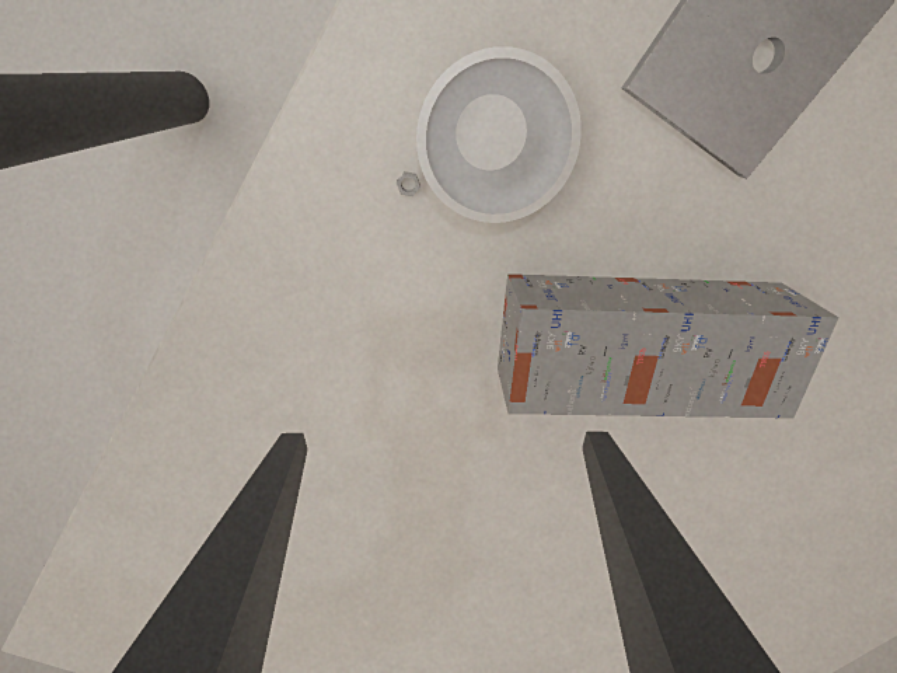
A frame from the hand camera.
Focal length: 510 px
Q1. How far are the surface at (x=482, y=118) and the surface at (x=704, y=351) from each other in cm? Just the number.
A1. 19.4

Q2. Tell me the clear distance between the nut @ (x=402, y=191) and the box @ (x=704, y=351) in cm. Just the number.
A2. 8.2

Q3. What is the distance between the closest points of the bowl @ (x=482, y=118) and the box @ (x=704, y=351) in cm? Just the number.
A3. 4.7

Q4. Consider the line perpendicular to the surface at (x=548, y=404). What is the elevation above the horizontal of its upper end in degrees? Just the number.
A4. 90

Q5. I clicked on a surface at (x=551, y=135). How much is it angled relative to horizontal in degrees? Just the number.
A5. 60

